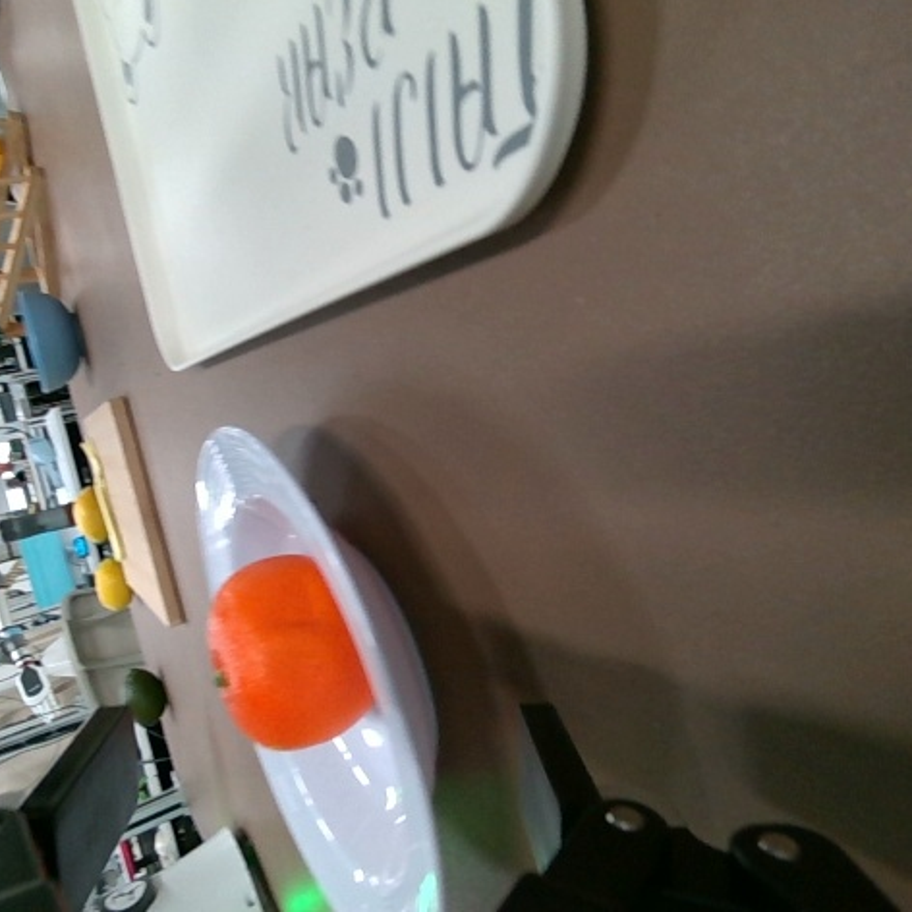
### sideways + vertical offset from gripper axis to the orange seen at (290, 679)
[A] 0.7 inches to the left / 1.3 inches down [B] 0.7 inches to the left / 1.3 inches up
[A]

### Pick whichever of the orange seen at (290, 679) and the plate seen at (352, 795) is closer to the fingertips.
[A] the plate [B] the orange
[B]

